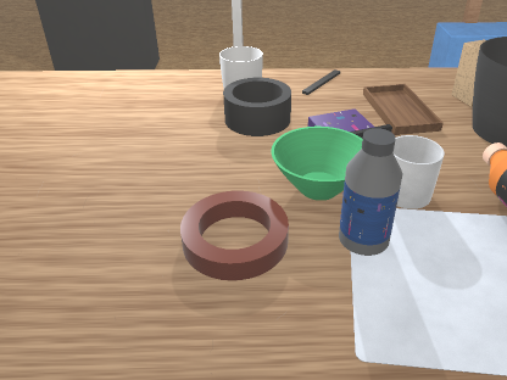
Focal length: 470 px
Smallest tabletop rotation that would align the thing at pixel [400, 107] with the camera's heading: 7 deg
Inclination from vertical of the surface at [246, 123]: 0 deg
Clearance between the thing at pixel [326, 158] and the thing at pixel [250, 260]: 3.0 cm
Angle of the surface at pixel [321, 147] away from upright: 33 deg
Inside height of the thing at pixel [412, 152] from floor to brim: 5.7 cm
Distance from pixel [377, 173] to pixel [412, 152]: 15.7 cm
